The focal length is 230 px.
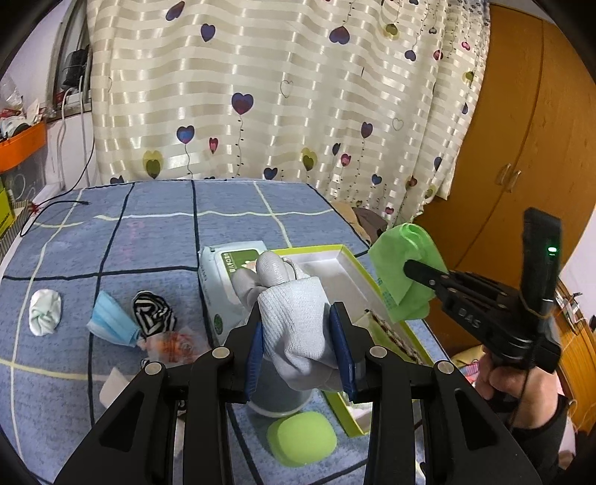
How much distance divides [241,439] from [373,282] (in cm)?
29.8

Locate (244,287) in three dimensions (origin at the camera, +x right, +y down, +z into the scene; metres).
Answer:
(-0.032, 0.023, 0.140)

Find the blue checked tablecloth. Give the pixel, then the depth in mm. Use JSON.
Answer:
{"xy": [157, 231], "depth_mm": 358}

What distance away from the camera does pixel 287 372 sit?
0.326 feet

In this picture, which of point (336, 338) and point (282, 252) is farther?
point (282, 252)

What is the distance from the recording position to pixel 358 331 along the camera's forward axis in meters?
0.09

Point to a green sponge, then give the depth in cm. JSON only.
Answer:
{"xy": [302, 438], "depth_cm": 14.0}

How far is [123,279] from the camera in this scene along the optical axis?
26.2 cm

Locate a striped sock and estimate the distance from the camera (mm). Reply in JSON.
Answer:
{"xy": [153, 313], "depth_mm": 225}

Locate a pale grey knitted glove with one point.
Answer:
(283, 276)

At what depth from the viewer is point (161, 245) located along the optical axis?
33.6 cm

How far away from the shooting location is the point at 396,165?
839mm

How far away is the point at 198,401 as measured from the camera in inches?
2.01

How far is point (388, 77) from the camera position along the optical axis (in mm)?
588

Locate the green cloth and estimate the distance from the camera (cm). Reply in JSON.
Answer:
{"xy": [395, 254], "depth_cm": 22.5}

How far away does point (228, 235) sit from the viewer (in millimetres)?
402

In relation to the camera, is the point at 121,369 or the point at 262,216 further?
the point at 262,216

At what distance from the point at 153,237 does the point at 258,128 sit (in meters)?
0.43

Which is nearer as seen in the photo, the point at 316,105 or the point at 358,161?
the point at 316,105

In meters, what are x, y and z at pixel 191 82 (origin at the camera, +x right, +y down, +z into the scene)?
(-0.249, -0.397, 0.394)

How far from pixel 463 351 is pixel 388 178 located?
0.83 metres

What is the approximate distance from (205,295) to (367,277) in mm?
255

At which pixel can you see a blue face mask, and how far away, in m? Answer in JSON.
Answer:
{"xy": [112, 325], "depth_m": 0.187}
